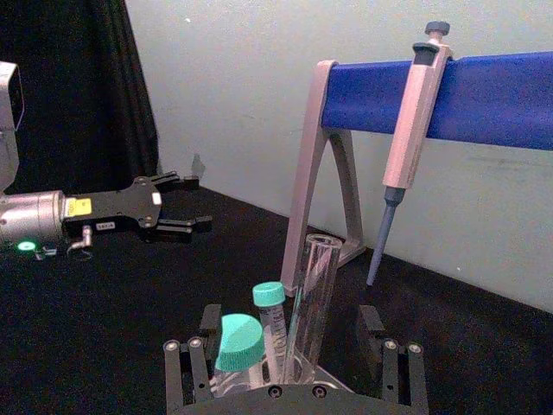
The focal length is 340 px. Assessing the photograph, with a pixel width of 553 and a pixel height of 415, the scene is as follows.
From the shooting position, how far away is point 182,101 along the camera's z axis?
817 mm

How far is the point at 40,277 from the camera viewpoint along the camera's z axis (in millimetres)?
494

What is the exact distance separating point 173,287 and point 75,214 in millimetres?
163

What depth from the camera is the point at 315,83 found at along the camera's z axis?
0.38 m

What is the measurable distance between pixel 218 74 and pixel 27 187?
22.32 inches

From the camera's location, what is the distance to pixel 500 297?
15.95 inches

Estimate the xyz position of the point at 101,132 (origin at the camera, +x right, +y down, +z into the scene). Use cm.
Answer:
(-47.8, -20.8, 93.5)

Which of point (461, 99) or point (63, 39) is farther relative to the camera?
point (63, 39)

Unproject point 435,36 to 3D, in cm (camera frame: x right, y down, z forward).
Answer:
(13.0, -13.7, 27.1)

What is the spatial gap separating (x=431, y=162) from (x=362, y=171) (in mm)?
105

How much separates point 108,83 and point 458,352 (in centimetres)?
96.7

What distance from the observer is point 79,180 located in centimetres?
92.4

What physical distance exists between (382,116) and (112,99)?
817mm

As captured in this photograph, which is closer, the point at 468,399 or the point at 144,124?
the point at 468,399

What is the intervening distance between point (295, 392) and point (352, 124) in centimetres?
30.2

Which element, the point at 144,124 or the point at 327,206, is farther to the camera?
the point at 144,124

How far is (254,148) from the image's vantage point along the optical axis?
68.4cm

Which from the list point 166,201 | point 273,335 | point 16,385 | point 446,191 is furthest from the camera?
point 166,201

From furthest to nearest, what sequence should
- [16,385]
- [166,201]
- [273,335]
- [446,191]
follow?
1. [166,201]
2. [446,191]
3. [16,385]
4. [273,335]

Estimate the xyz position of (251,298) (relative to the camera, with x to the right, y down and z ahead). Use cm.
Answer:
(-2.8, 11.4, 42.6)

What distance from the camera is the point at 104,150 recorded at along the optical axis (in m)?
0.95

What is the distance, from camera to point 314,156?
38.5 centimetres

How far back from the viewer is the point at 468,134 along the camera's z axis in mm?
274
